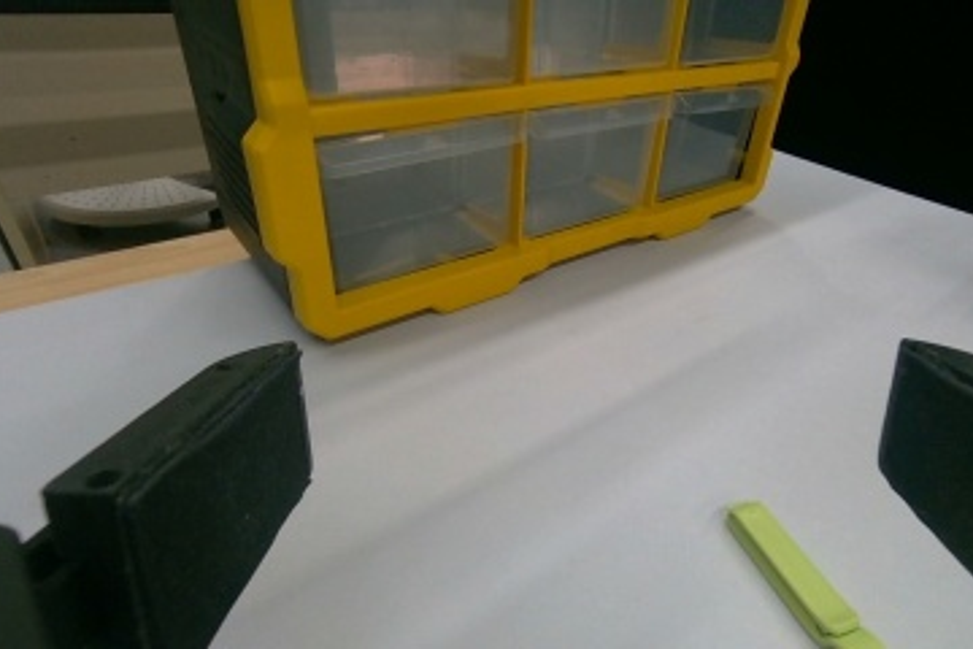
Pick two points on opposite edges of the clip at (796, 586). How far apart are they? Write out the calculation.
Real size ≈ 1.7 cm
Endpoints: (781, 599), (818, 568)
Apparent size = √((818 − 781)² + (599 − 568)²) = 48 px
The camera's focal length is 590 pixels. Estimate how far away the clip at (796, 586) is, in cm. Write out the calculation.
Depth = focal length × real size ÷ apparent size = 590 × 1.7 ÷ 48 = 20.9 cm
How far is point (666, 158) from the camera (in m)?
0.426
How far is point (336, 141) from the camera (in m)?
0.259
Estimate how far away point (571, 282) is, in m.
0.385
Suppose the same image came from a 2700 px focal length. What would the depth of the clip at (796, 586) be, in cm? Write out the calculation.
Depth = focal length × real size ÷ apparent size = 2700 × 1.7 ÷ 48 = 95.6 cm
